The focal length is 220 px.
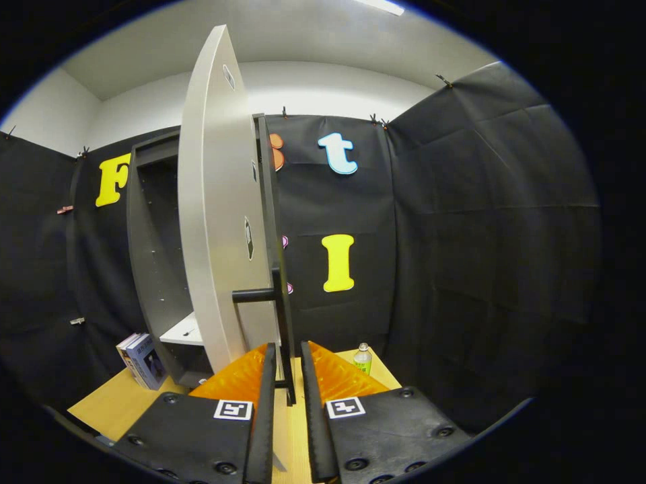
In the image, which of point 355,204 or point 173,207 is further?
point 355,204

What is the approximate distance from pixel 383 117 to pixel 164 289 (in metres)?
1.44

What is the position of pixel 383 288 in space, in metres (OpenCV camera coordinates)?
(0.325, 0.274, 1.105)

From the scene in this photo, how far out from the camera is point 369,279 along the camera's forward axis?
1.08 m

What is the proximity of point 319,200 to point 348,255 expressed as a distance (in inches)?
12.66

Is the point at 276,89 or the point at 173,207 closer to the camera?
the point at 173,207

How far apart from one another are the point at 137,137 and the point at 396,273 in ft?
5.08

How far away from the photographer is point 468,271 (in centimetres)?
70.1

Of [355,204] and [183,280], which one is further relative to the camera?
[355,204]

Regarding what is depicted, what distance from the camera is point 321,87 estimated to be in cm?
99.1

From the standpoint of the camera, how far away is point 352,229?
3.410 ft

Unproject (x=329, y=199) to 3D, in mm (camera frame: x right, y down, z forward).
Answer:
(33, -221, 1001)

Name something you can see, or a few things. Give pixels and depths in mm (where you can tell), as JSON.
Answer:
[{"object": "dark vertical handle", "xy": [281, 323]}, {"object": "tabletop", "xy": [110, 406]}, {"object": "swung-out shoe cabinet door", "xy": [217, 222]}, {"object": "pale shelf", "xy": [185, 333], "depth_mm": 474}, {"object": "small bottle", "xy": [363, 358], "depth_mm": 592}]

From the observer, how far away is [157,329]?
0.42m

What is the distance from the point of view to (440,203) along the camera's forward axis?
0.83m

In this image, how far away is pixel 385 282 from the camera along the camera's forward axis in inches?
43.52

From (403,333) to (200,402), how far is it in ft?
3.92

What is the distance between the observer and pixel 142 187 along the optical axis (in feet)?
1.43
